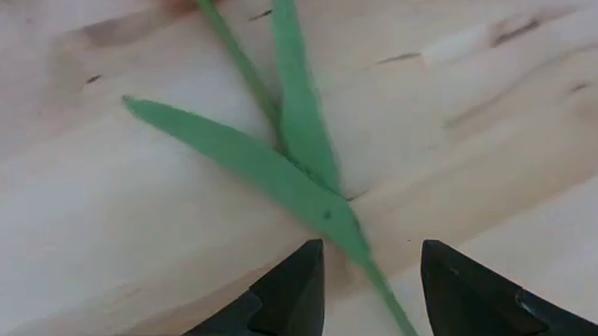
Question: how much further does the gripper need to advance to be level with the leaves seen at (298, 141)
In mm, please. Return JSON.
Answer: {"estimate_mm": 43}

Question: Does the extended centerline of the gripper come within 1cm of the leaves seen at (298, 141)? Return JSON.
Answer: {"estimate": false}

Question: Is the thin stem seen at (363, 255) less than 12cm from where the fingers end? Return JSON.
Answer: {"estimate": true}

